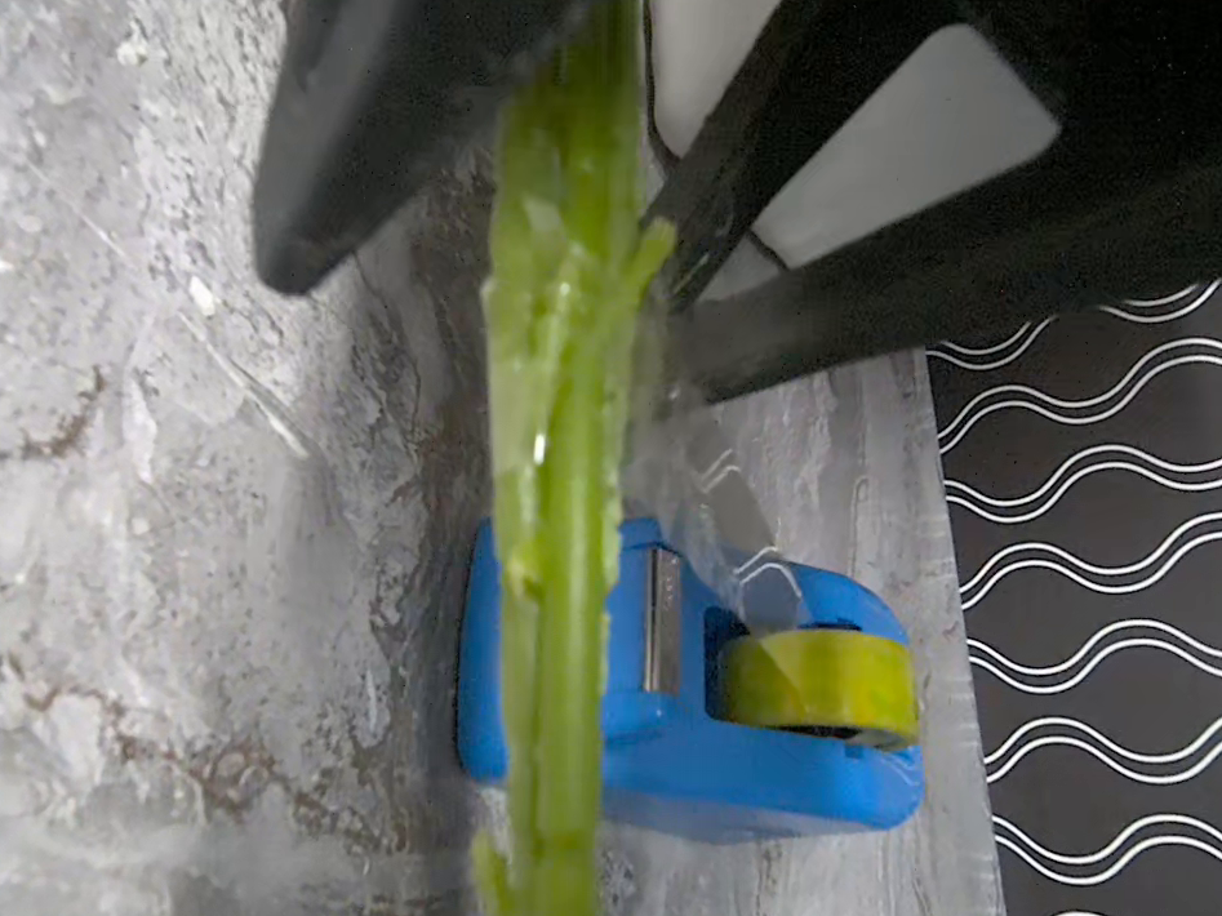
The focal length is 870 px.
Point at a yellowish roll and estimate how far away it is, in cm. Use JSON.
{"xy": [814, 681], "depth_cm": 18.0}
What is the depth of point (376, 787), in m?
0.153
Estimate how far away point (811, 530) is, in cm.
30.8
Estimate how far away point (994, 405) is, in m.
0.463
